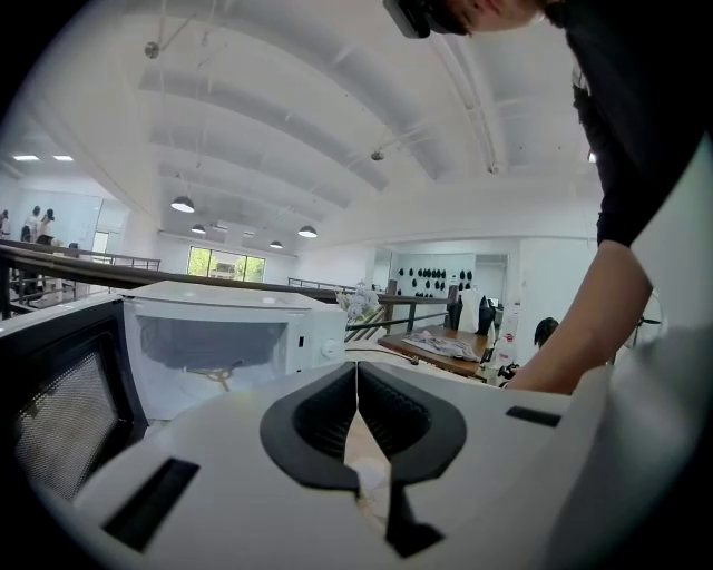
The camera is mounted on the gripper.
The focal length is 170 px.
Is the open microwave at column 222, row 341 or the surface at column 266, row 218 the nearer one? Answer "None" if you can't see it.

the open microwave at column 222, row 341

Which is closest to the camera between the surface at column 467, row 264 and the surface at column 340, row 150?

the surface at column 340, row 150

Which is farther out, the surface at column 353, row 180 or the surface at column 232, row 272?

the surface at column 232, row 272

